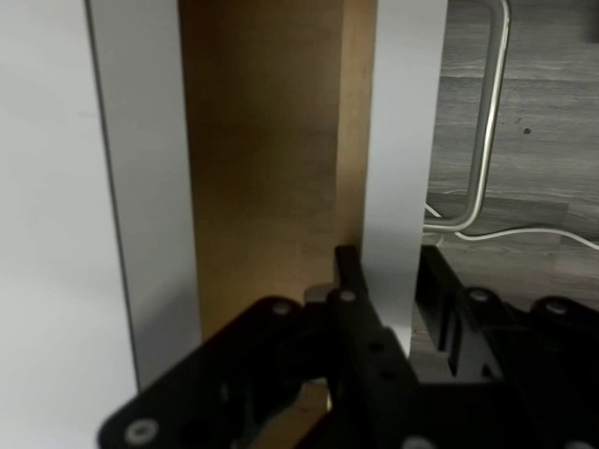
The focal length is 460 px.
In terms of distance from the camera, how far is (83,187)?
0.11 metres

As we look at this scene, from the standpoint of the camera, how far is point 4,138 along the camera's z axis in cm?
11.4

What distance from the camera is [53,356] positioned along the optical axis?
0.446 feet

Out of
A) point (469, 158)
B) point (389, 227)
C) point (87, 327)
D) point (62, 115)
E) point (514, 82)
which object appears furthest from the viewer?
point (469, 158)

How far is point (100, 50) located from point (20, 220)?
0.168ft

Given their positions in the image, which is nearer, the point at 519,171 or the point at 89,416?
the point at 89,416

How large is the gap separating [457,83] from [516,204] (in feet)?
0.92

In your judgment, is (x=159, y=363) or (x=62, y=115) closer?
(x=62, y=115)

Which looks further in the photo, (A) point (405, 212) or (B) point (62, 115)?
(A) point (405, 212)

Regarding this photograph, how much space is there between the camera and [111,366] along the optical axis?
0.433 ft

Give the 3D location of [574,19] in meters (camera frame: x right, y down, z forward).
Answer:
(0.484, -0.361, 0.806)

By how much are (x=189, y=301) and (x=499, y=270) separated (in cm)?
96.8

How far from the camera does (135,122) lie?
0.391 feet

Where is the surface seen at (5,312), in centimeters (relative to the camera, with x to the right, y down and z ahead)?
(-8.6, 2.6, 13.5)

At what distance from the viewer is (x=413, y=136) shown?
0.14 metres

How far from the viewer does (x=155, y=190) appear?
13.2 cm

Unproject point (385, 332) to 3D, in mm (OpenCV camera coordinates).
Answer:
(19, 24, 103)

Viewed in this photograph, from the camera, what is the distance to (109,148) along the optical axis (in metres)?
0.11

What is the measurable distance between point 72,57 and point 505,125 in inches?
36.23

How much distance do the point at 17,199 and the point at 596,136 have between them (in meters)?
0.99

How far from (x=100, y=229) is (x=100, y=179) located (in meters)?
0.01

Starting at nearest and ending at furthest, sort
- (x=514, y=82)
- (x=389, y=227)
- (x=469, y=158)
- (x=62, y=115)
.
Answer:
(x=62, y=115), (x=389, y=227), (x=514, y=82), (x=469, y=158)

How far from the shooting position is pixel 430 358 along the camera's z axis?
3.715 feet
